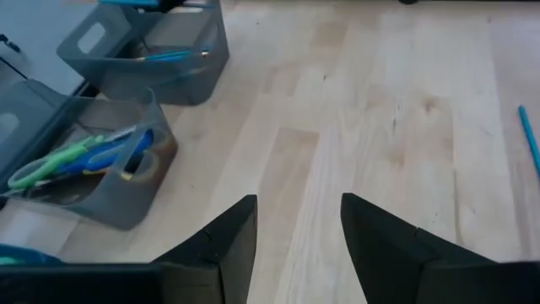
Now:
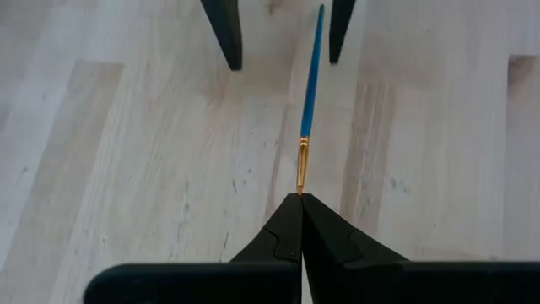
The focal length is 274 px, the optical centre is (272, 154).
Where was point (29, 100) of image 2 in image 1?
[244, 150]
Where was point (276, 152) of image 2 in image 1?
[454, 202]
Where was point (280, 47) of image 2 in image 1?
[440, 133]
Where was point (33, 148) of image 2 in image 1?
[248, 184]
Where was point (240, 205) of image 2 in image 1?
hidden
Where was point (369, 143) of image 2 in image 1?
[529, 202]
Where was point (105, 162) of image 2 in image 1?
[312, 199]
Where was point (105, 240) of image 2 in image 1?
[318, 258]
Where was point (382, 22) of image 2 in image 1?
[514, 123]
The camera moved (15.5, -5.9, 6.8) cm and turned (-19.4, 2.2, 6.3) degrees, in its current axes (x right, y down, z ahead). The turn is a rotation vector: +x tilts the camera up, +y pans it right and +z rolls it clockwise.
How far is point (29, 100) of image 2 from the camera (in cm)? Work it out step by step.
In image 1: (244, 150)
Lens distortion: small
With the camera's turn undone = (244, 150) rotated by (19.4, -2.2, -6.3) degrees = (225, 57)
Disparity in x = 225 - 29 = 196 px
Pixels from centre = 225 - 272 = -47 px
Depth = (focal length * move right - pixels from centre * move ahead) / disparity = (274 * 15.5 - (-47) * 6.8) / 196 = (4247 - (-319.6)) / 196 = 4566.6 / 196 = 23.3 cm
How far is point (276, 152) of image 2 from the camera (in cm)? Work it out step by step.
In image 1: (454, 202)
Lens distortion: small
With the camera's turn undone = (454, 202) rotated by (19.4, -2.2, -6.3) degrees = (440, 89)
Disparity in x = 440 - 276 = 164 px
Pixels from centre = 440 - 272 = 168 px
Depth = (focal length * move right - pixels from centre * move ahead) / disparity = (274 * 15.5 - 168 * 6.8) / 164 = (4247 - 1142.4) / 164 = 3104.6 / 164 = 18.9 cm
